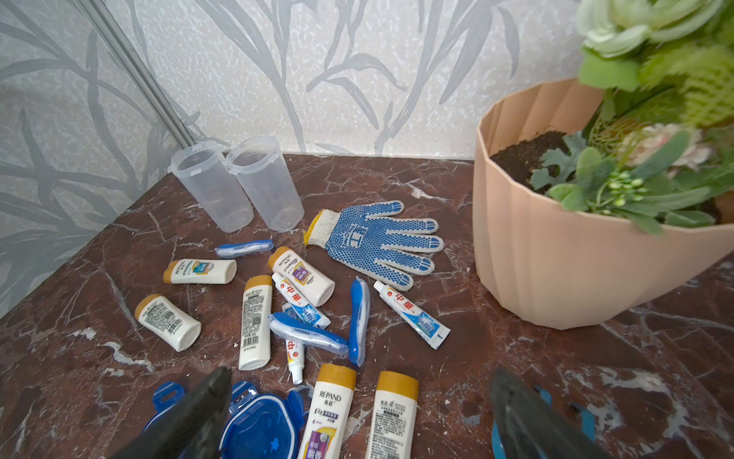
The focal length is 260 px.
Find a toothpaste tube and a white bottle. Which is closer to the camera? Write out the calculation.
Toothpaste tube: at (432, 330), depth ≈ 30.6 cm
White bottle: at (396, 396), depth ≈ 25.5 cm
Depths: 25.5 < 30.6
Closer: white bottle
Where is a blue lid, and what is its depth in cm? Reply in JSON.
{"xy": [266, 421], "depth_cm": 28.3}
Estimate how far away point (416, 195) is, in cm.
47.0
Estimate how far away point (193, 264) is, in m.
0.428
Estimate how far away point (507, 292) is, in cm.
27.9
